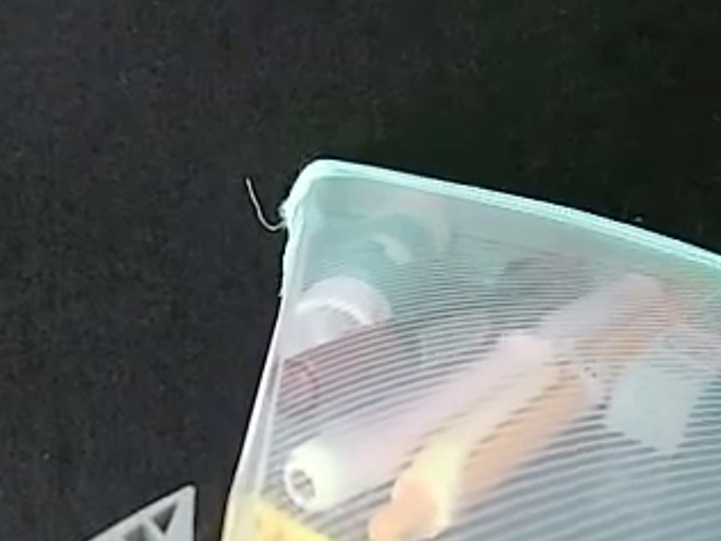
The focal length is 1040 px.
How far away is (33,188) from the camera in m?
0.24

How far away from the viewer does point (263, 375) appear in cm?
22.4

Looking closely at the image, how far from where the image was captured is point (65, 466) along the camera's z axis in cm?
24.3

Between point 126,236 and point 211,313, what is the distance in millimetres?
27

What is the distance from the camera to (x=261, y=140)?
24.0 cm

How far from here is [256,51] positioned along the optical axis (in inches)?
9.37

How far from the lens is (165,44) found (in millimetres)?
236

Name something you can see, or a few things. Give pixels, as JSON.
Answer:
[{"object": "pouch", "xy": [582, 510]}]

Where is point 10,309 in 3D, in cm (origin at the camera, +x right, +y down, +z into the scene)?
(-8.3, 0.9, 23.9)

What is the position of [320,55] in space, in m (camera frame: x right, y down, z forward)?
(-0.009, -0.048, 0.239)

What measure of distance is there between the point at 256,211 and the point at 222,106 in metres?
0.03

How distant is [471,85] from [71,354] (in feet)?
0.37

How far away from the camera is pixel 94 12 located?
23.4 cm

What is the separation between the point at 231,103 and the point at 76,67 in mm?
36

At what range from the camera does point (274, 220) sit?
0.797ft
